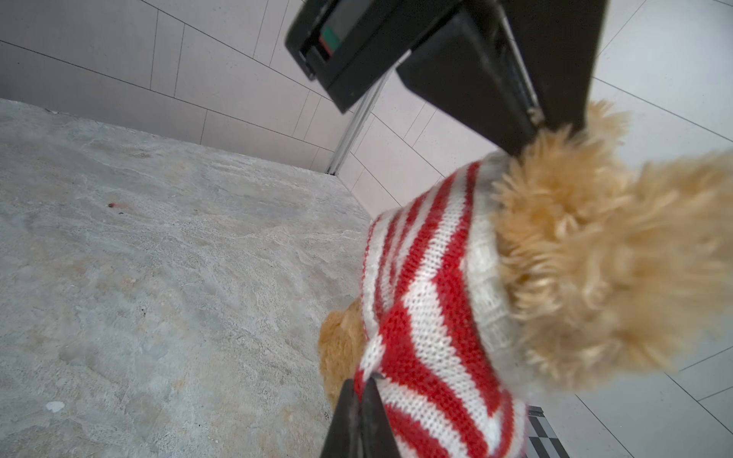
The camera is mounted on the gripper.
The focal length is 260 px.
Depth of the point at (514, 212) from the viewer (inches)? approx. 2.9 inches
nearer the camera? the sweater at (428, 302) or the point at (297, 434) the sweater at (428, 302)
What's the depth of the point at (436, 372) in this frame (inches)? approx. 3.2 inches
